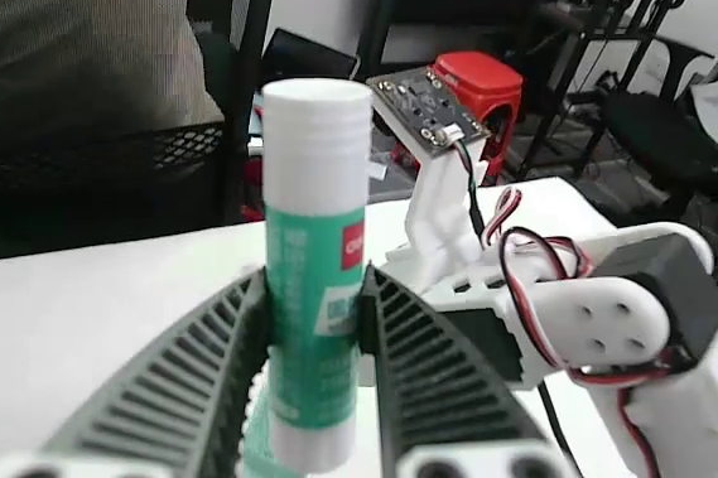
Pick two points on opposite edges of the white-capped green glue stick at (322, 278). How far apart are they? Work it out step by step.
Real size ≈ 2.1 cm
Endpoints: (267, 276), (363, 281)
Apparent size = sqrt((363 - 267)^2 + (281 - 276)^2) = 96 px
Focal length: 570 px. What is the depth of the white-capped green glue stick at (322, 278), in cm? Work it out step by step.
Distance from the camera = focal length * real size / apparent size = 570 * 2.1 / 96 = 12.5 cm
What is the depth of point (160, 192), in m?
0.866
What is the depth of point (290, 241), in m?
0.117
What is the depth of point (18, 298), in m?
0.529
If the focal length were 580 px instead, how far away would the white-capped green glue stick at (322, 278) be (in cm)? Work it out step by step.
Distance from the camera = focal length * real size / apparent size = 580 * 2.1 / 96 = 12.7 cm
